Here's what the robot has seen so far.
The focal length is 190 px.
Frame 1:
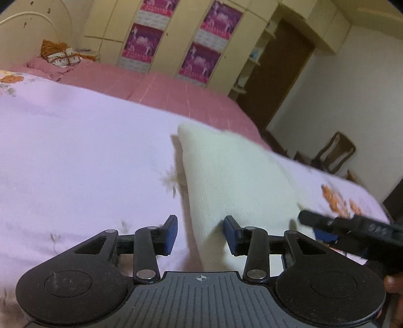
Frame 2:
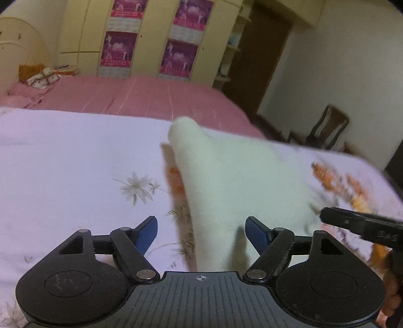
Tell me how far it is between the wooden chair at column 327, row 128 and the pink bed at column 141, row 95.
2.15 m.

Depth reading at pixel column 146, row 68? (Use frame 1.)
1.73 m.

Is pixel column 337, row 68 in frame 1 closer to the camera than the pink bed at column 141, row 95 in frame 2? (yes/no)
No.

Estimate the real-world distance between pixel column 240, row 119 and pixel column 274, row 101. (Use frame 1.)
1.70 m.

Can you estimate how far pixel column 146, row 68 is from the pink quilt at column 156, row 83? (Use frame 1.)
0.60 m.

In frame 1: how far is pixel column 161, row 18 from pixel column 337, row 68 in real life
2.44 m.

